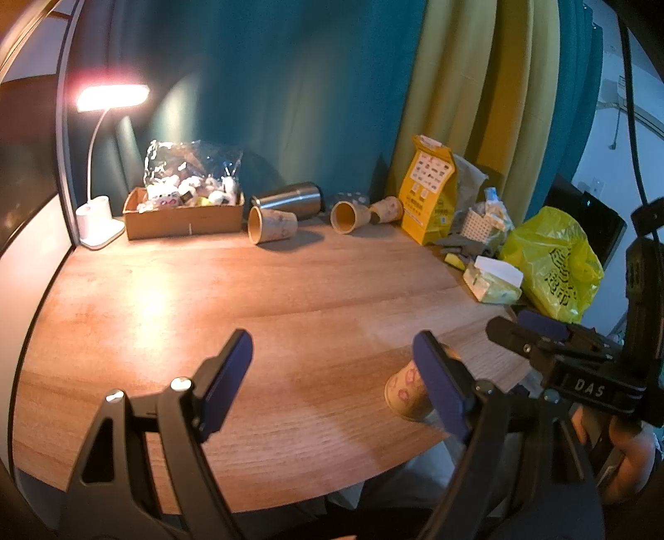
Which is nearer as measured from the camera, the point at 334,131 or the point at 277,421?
the point at 277,421

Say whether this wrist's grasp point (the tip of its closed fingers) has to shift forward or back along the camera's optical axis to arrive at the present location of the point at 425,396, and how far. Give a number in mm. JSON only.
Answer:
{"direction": "forward", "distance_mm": 102}

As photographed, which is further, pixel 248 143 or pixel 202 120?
pixel 248 143

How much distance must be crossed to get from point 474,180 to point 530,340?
59.6 cm

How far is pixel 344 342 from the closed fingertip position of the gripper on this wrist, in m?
0.217

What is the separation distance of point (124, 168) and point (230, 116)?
10.16 inches

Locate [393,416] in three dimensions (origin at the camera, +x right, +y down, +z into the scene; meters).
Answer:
(0.073, 0.171, 0.258)

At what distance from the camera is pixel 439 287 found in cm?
48.9

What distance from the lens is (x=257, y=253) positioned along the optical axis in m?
0.458

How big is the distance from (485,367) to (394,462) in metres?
0.225

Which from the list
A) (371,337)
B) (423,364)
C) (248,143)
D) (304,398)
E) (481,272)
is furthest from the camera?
(248,143)

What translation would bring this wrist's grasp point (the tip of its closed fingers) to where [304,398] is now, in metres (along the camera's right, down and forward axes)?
(-0.029, 0.109, 0.129)

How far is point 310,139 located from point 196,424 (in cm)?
60.9

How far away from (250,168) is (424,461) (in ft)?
2.382

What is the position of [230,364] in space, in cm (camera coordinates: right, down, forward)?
(-3.9, 3.7, 8.9)

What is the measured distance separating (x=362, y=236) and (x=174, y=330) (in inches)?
17.73

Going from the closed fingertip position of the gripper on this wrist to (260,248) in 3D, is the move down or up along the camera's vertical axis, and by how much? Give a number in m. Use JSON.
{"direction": "up", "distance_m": 0.077}

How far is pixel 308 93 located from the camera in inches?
18.65

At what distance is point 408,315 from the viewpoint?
0.406 m

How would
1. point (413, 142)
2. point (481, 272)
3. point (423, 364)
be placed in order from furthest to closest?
1. point (413, 142)
2. point (481, 272)
3. point (423, 364)

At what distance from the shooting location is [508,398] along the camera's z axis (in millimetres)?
64

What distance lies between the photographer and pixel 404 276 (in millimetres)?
497

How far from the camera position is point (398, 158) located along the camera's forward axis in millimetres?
679

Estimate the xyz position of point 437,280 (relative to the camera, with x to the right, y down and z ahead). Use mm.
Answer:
(224, 22, 505)

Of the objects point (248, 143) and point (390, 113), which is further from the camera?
point (390, 113)

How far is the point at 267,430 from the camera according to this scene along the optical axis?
0.218m

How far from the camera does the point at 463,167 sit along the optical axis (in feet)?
1.927
